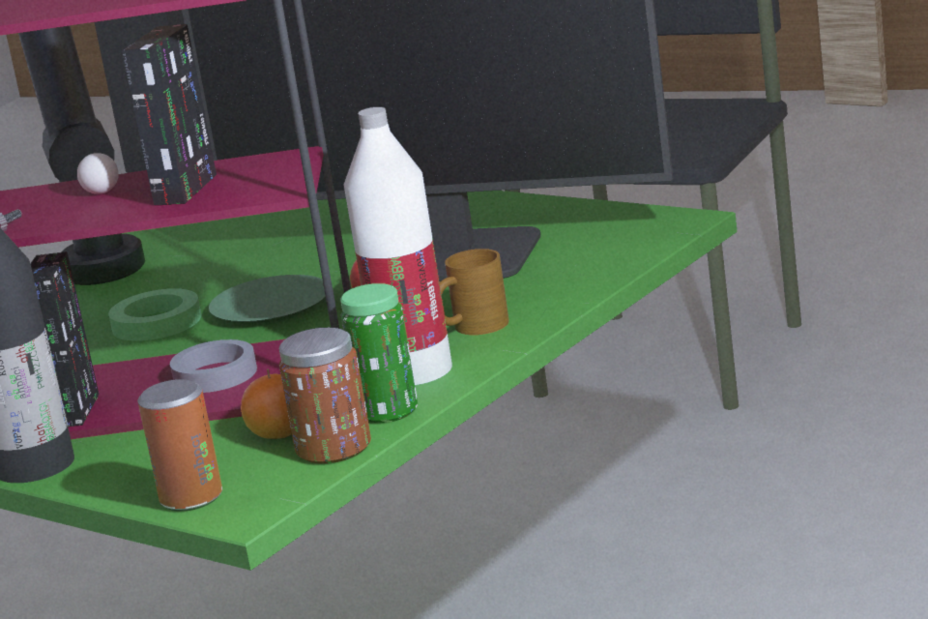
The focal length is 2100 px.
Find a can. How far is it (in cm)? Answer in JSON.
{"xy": [180, 445], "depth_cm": 212.4}
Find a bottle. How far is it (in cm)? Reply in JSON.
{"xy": [397, 240], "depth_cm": 231.5}
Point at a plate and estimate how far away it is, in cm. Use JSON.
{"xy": [268, 298], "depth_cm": 270.0}
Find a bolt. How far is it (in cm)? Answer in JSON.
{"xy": [9, 219], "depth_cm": 231.7}
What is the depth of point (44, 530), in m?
3.739
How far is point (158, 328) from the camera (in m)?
2.627
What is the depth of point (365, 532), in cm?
355.3
